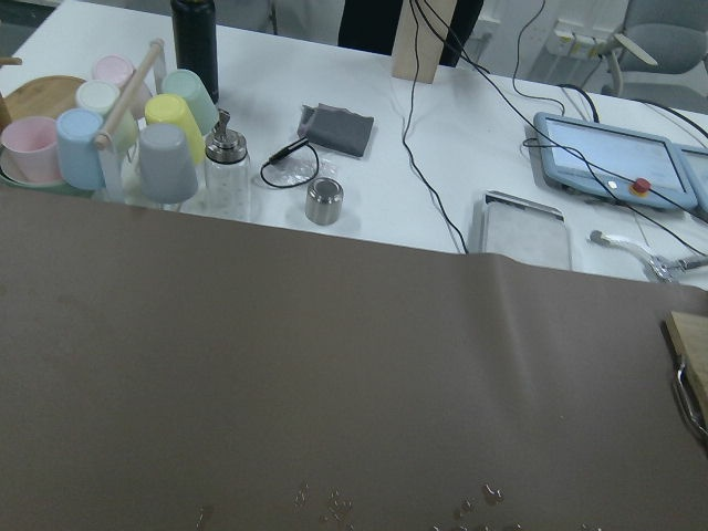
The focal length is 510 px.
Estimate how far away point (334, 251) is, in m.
0.64
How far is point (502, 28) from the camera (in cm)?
235.7
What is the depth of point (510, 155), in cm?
102.4
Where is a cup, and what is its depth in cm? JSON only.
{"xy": [28, 138], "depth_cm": 69.2}
